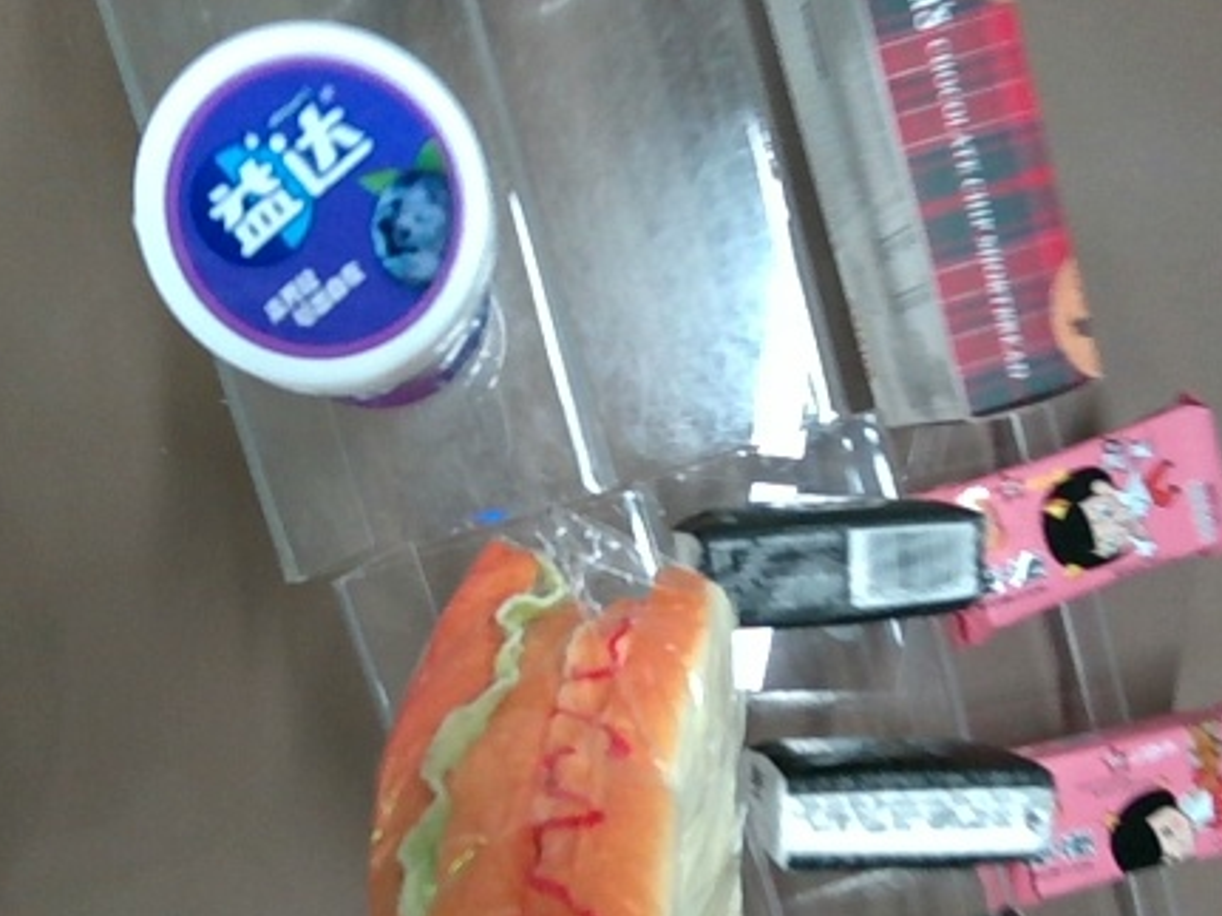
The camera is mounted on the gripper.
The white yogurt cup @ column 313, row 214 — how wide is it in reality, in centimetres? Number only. 5.4
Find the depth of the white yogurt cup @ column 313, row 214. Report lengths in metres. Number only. 0.166
